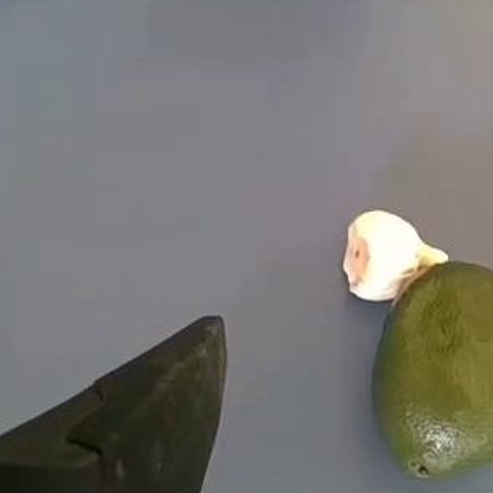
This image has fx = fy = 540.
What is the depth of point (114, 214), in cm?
24.1
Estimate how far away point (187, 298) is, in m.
0.220
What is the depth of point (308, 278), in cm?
22.2
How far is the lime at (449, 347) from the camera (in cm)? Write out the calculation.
True span ≈ 6.6 cm
Edges: (439, 477), (457, 263)
Span in the image = √((457 - 439)² + (477 - 263)²) = 215 px
Distance = focal length · true span / span in the image = 540 · 6.6 / 215 = 16.6 cm
